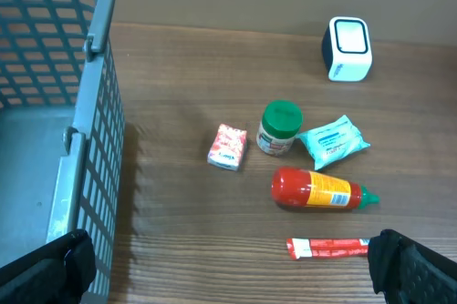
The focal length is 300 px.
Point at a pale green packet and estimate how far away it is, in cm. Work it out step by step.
Pixel: (333, 140)
Edges: (326, 124), (341, 158)
Size in pixels = √((341 - 326)² + (158 - 124)²) = 37 px
Physical size ≈ 7.0 cm
Distance = focal length · physical size / size in pixels = 300 · 7.0 / 37 = 56.8 cm
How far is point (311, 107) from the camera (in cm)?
62.0
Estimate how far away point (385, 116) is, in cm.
62.6
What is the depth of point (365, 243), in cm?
46.2
